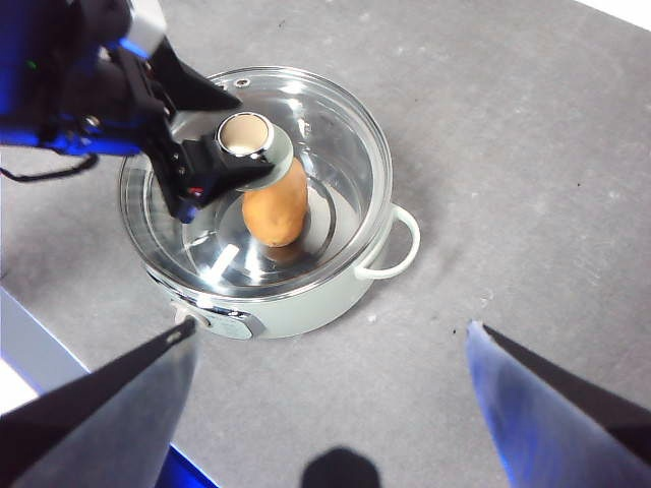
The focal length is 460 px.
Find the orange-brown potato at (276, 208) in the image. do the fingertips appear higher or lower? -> Lower.
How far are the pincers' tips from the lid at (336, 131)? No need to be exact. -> 34 cm.
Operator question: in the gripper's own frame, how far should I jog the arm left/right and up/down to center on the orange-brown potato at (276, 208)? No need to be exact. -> Left by 5 cm / down by 5 cm.
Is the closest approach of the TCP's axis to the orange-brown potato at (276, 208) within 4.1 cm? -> No.
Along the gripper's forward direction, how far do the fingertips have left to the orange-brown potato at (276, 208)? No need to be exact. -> 30 cm.
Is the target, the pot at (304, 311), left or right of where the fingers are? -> Left.
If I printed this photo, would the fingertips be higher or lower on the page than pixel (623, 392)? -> Higher.
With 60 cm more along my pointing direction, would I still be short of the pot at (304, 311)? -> No.
